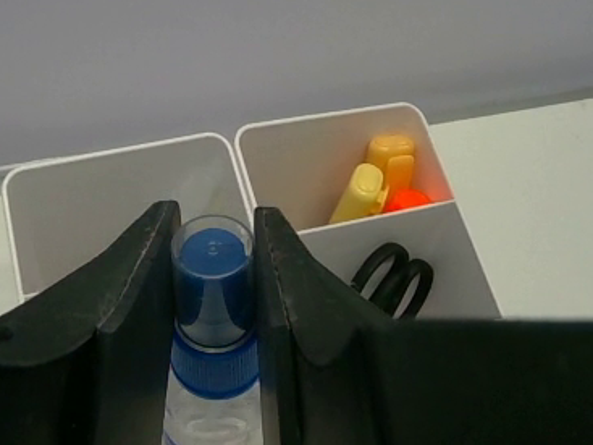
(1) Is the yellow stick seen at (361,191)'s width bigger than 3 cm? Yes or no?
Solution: no
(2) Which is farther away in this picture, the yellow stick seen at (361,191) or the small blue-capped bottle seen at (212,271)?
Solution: yellow stick
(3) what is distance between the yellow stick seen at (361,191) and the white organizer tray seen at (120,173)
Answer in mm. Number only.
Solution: 105
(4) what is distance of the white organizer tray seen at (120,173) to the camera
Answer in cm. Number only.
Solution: 26.8
